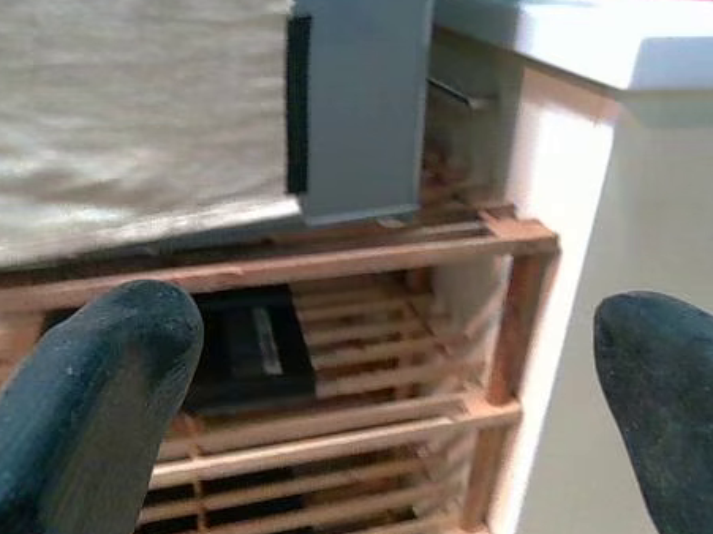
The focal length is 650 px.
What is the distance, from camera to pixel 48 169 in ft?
1.28

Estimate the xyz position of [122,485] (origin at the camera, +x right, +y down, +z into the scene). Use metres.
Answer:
(-0.029, 0.027, 0.079)

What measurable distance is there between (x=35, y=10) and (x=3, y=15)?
0.055 feet

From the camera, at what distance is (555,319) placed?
0.57m

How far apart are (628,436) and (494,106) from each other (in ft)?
1.82

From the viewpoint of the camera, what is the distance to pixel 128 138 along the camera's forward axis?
0.40 meters

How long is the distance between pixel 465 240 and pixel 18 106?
1.110 feet

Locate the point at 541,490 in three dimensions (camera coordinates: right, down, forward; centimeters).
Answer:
(19.8, 24.0, 69.8)

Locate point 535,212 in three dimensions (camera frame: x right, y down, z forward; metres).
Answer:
(0.158, -0.049, 0.576)

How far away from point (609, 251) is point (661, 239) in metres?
0.05

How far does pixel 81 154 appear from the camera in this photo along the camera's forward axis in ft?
1.29

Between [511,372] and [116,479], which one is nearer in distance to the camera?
[116,479]

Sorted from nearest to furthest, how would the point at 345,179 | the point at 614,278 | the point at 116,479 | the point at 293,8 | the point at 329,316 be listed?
1. the point at 116,479
2. the point at 293,8
3. the point at 345,179
4. the point at 614,278
5. the point at 329,316

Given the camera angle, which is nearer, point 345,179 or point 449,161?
point 345,179

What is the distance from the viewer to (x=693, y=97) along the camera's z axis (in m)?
0.47

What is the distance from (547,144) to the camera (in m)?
0.55

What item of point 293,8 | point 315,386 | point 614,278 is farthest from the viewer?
point 315,386

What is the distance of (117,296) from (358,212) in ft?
1.36

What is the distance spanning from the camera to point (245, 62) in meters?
0.40

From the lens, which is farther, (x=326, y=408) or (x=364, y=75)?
(x=326, y=408)

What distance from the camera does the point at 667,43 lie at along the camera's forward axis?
0.43 meters

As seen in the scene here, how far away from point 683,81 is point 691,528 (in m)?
0.44

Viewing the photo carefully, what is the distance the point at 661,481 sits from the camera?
86 millimetres
